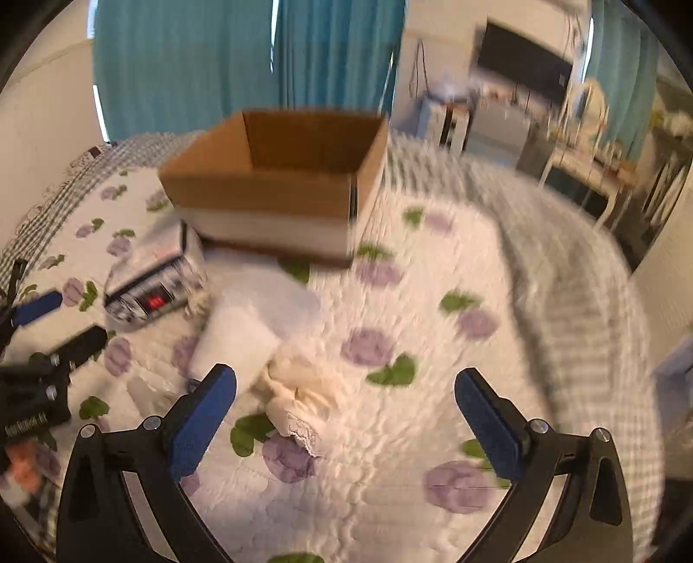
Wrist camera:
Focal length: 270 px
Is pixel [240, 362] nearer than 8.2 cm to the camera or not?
Nope.

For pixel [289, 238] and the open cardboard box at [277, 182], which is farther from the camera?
pixel [289, 238]

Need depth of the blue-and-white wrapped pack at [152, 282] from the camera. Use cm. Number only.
20.1

